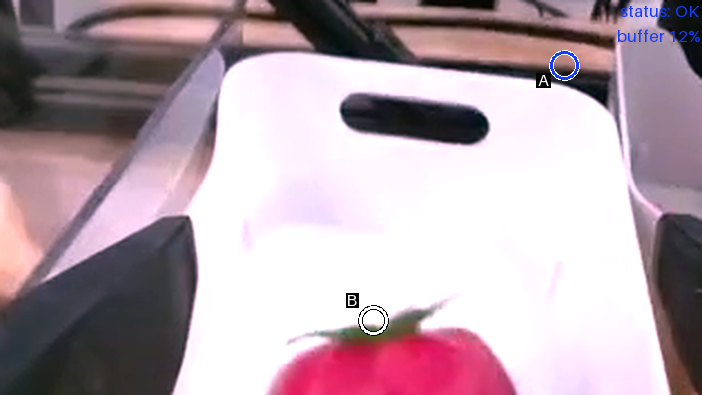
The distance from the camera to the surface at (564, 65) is 0.417 metres.
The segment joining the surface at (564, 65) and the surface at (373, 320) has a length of 0.220 metres.
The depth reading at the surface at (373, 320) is 0.278 metres.
